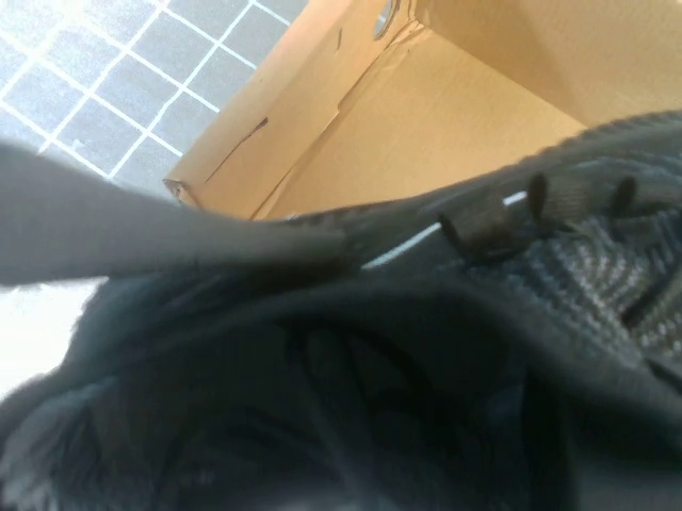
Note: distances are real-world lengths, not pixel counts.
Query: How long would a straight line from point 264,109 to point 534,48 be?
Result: Point 264,109 and point 534,48 sit about 6.6 in from each other.
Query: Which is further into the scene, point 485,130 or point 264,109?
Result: As for point 485,130 and point 264,109, the farther away is point 485,130.
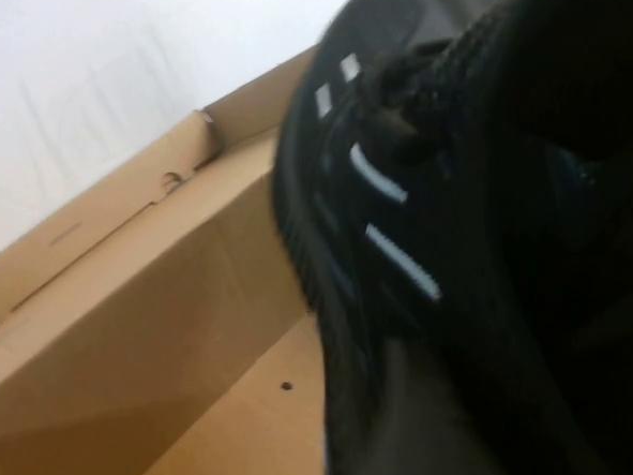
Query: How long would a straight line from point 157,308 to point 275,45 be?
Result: Point 157,308 and point 275,45 sit about 13.5 in from each other.
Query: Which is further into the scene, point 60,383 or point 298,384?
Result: As for point 60,383 and point 298,384, the farther away is point 298,384.
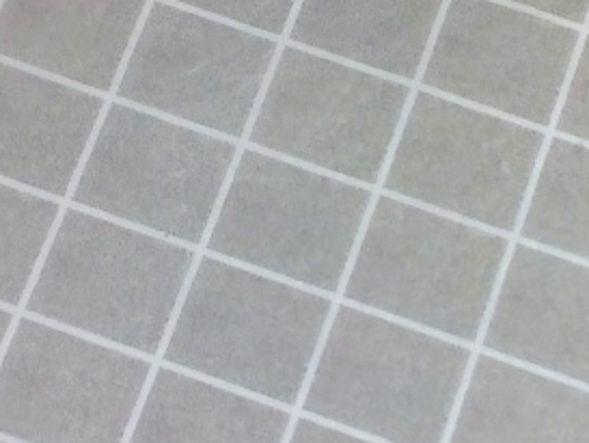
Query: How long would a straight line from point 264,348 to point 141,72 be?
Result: Point 264,348 and point 141,72 sit about 4.2 in from each other.
